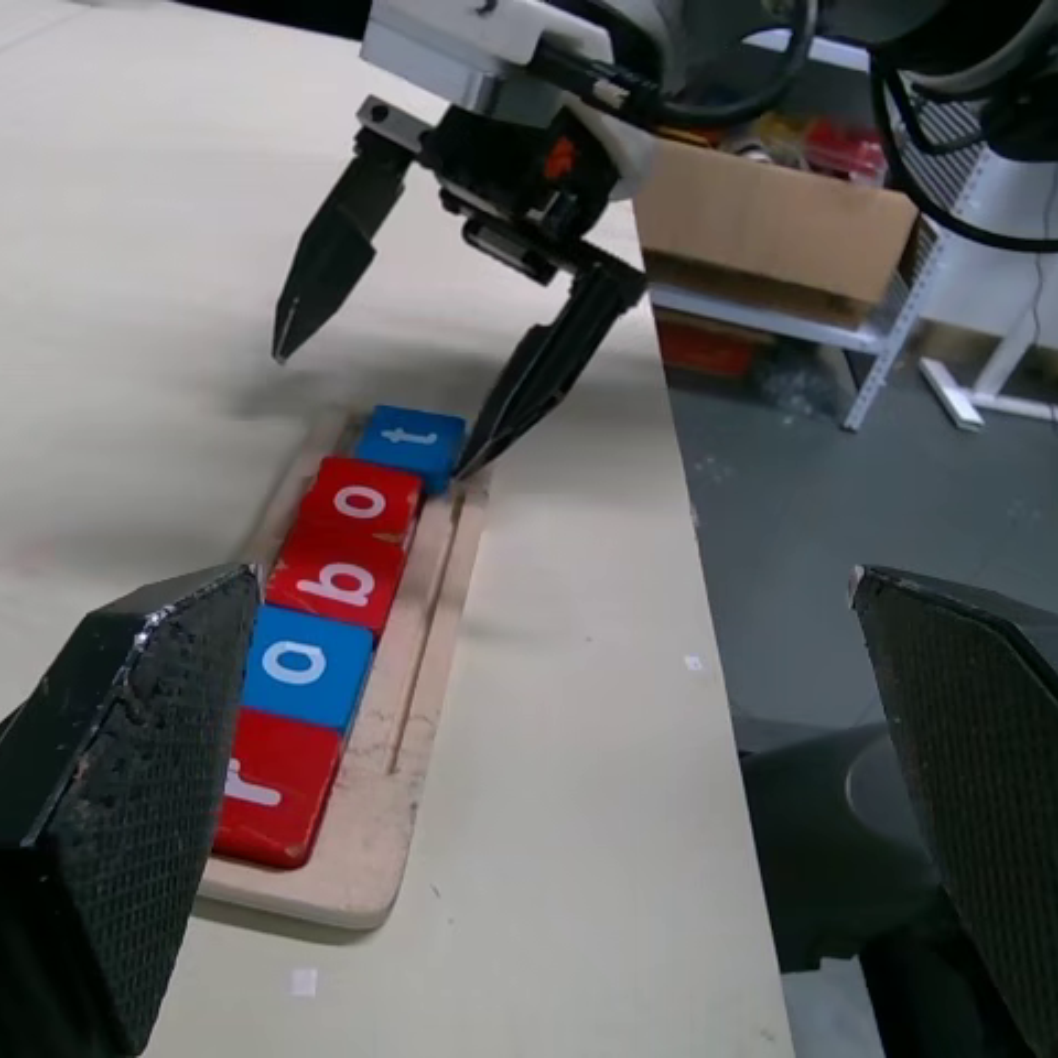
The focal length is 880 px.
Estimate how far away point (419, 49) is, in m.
0.211
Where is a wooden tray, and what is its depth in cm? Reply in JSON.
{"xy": [349, 882], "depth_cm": 18.5}
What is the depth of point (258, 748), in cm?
19.6
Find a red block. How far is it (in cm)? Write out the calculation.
Location: (285, 761)
Opposite edges: (258, 863), (293, 722)
Size in the image = √((293 − 258)² + (863 − 722)²) = 145 px
Physical size ≈ 3.2 cm
Distance = focal length × physical size ÷ size in the image = 880 × 3.2 ÷ 145 = 19.4 cm
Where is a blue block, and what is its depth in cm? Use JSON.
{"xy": [309, 662], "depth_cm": 21.6}
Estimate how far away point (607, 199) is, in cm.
26.6
